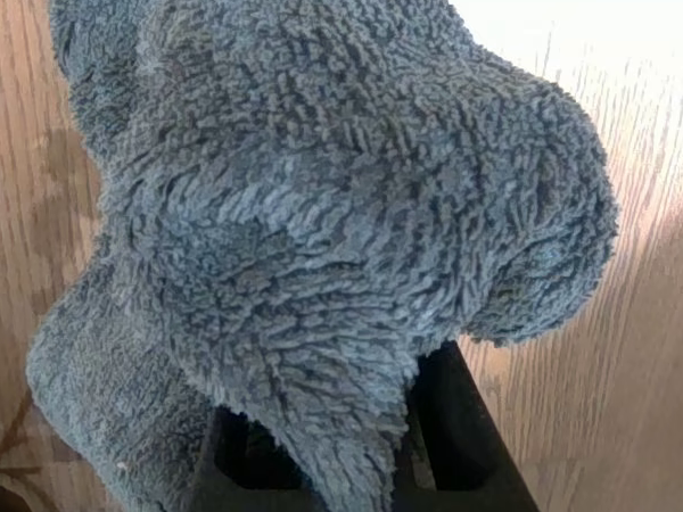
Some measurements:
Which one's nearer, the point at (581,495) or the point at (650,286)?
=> the point at (650,286)
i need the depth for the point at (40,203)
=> roughly 445 millimeters
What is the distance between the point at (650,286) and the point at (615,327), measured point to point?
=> roughly 40 millimeters
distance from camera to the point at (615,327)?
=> roughly 579 millimeters
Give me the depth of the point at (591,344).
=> roughly 585 millimeters
